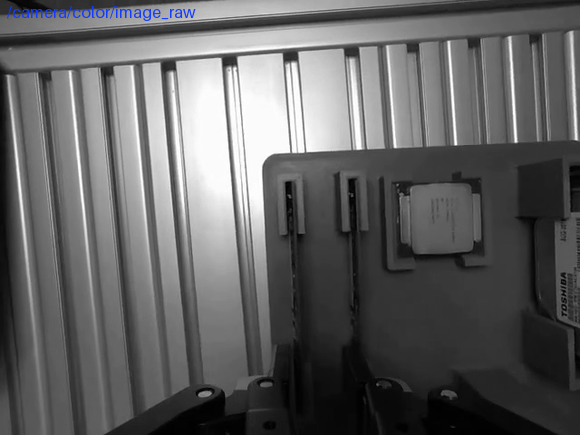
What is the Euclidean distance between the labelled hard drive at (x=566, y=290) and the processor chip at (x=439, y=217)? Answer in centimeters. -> 7.8
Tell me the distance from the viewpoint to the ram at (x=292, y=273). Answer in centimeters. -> 21.8
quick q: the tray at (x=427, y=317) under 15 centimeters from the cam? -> No.
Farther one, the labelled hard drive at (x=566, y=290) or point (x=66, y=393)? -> point (x=66, y=393)
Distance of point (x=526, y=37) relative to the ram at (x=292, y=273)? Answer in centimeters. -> 21.6
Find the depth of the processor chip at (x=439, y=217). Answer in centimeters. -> 21.2
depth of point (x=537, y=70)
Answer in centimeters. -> 23.5
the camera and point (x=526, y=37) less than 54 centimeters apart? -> Yes.
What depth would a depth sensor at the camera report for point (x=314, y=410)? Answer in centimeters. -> 21.7
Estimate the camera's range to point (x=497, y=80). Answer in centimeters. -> 23.2
